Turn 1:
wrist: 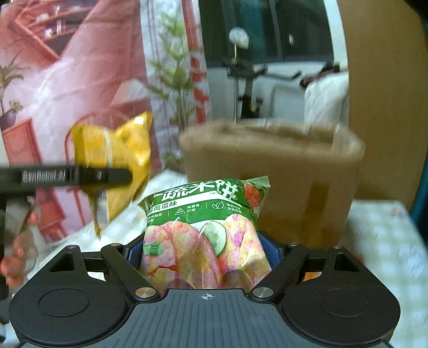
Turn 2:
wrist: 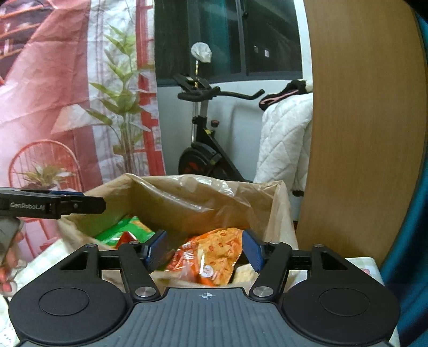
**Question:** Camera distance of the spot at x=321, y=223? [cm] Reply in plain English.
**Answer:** It's 50.3 cm away.

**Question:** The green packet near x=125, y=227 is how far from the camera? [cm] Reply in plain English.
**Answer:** I'd estimate 32.9 cm.

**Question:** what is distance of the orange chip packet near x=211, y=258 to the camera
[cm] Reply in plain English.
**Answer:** The orange chip packet near x=211, y=258 sits about 27.7 cm away.

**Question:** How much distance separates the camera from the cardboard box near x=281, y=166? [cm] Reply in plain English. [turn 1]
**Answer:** It's roughly 27.1 cm from the lens.

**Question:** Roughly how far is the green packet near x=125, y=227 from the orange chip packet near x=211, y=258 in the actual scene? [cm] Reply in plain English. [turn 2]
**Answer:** Straight line: 16.1 cm.

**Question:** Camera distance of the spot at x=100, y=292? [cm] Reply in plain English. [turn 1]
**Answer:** 5.2 cm, roughly.

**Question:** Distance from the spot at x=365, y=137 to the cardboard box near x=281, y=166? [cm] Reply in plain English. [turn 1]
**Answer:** I get 48.9 cm.

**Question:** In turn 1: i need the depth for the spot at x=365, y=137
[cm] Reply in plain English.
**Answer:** It's about 48.9 cm away.

